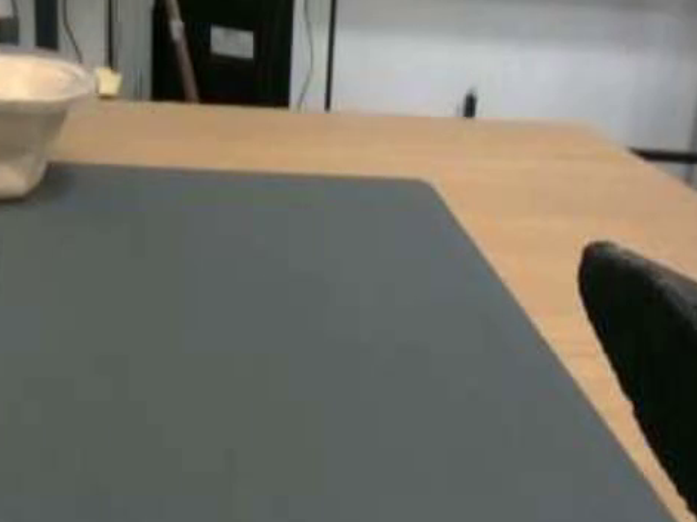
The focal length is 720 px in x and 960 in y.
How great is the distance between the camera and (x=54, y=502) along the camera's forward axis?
0.256m

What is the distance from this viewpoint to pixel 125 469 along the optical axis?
27.8cm

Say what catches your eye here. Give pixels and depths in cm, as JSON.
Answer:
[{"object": "mat", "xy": [275, 343], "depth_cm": 37.9}]

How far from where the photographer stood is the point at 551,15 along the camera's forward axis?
122.89 inches

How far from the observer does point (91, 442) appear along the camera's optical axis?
28.9 cm

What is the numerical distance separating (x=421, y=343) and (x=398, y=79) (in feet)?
9.107

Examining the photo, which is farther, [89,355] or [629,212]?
[629,212]

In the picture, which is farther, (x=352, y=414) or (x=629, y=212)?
(x=629, y=212)

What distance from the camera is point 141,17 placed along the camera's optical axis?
2569 millimetres

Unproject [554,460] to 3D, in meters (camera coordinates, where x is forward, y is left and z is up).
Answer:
(0.321, -0.083, -0.062)

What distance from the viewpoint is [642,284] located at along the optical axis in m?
0.113

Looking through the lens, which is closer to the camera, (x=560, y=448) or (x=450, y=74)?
(x=560, y=448)

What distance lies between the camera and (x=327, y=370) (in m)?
0.362

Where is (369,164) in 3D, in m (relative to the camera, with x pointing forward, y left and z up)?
(0.678, -0.015, 0.067)

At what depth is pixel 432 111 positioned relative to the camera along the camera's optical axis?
124.19 inches

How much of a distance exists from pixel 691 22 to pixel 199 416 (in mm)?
3324

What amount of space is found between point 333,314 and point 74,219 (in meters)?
0.206

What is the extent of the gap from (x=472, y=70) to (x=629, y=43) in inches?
25.40
